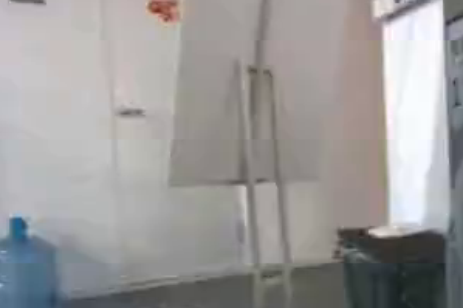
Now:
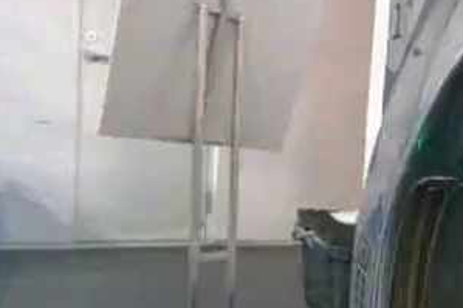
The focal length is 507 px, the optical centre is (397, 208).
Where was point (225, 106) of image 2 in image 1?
[268, 146]
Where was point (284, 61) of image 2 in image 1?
[312, 99]
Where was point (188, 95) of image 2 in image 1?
[237, 142]
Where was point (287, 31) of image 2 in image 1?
[313, 73]
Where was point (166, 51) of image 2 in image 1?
[216, 107]
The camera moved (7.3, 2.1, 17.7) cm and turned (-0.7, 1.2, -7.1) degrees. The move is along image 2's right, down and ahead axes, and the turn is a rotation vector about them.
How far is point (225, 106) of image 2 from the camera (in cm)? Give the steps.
Same point in image 1: (268, 146)
Lens distortion: small
Corrected for the turn = (268, 146) rotated by (0.7, -1.2, 7.1) degrees = (266, 123)
Shift in x = 266 - 225 = 41 px
Pixels from centre = 266 - 397 = -131 px
Depth = (focal length · move right - pixels from centre · move ahead) / shift = (507 · 7.3 - (-131) · 17.7) / 41 = (3701.1 - (-2318.7)) / 41 = 6019.8 / 41 = 146.8 cm
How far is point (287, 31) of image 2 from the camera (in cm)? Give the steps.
Same point in image 1: (313, 73)
Lens distortion: small
Corrected for the turn = (313, 73) rotated by (0.7, -1.2, 7.1) degrees = (320, 56)
Shift in x = 320 - 287 = 33 px
Pixels from centre = 320 - 397 = -77 px
Depth = (focal length · move right - pixels from centre · move ahead) / shift = (507 · 7.3 - (-77) · 17.7) / 33 = (3701.1 - (-1362.9)) / 33 = 5064 / 33 = 153.5 cm
